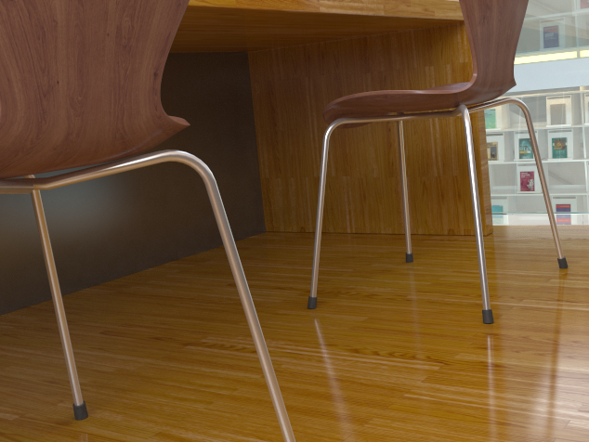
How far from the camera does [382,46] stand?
2.21 meters

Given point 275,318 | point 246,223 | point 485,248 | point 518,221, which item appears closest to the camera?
point 275,318

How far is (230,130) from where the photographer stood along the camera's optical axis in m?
2.42

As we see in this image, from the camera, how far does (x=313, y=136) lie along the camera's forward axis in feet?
7.86

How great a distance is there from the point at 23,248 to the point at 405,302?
0.86 m

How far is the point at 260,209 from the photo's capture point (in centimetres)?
254

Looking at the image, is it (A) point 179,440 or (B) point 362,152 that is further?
(B) point 362,152

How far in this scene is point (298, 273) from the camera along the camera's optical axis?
192cm

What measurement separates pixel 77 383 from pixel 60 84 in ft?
1.80

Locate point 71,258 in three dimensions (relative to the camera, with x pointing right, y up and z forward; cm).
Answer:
(-52, -9, 196)

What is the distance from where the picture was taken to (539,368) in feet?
3.79

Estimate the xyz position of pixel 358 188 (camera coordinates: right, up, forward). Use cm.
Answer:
(18, 9, 234)

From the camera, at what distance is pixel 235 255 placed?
88cm

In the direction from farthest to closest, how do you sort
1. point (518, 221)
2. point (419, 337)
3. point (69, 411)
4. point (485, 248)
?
point (518, 221) > point (485, 248) > point (419, 337) > point (69, 411)

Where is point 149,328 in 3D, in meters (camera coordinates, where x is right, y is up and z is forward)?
(-0.27, -0.20, 1.58)

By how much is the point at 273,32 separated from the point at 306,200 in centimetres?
70

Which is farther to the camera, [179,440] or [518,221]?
[518,221]

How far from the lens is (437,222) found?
221 centimetres

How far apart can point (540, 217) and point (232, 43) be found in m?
5.57

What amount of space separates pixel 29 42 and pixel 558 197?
1745 millimetres

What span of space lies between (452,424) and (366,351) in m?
0.32

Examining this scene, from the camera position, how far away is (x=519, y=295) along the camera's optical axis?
1.54 metres
